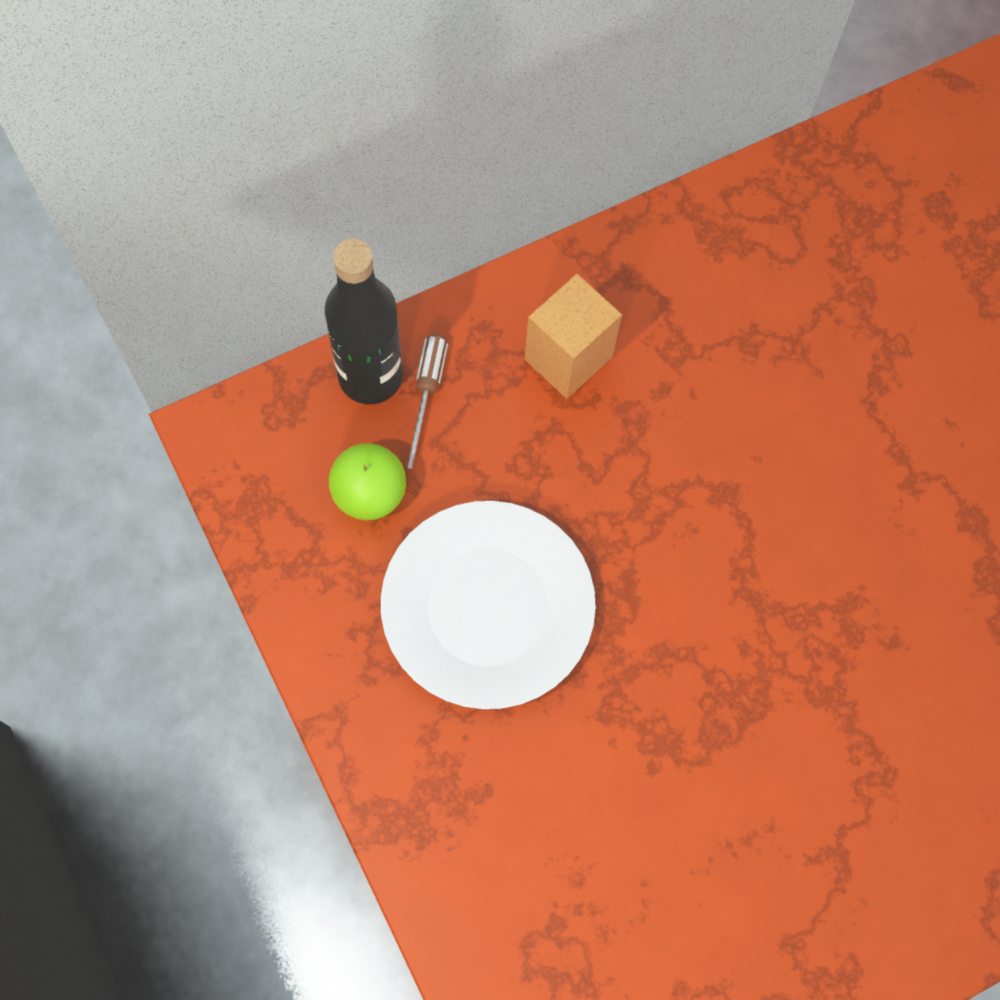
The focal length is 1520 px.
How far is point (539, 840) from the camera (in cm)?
126.7
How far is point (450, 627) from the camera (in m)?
1.319
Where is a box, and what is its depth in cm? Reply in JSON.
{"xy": [572, 335], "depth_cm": 131.3}
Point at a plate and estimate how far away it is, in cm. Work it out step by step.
Location: (488, 604)
Opposite edges: (381, 605), (594, 605)
Size in pixels = 594 − 381 = 213 px
Physical size ≈ 18.4 cm
Depth = focal length × physical size / size in pixels = 1520 × 18.4 / 213 = 131.3 cm
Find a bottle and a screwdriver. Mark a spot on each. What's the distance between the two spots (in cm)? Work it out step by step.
Bottle: pixel (363, 327), depth ≈ 124.5 cm
Screwdriver: pixel (428, 381), depth ≈ 137.5 cm
Gap in the image plane ≈ 5.8 cm
Depth gap = 137.5 − 124.5 = 13.0 cm
Straight-line distance = √(gap in the image plane² + depth gap²) = √(5.8² + 13.0²) = 14.2 cm
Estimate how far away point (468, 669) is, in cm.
130.5
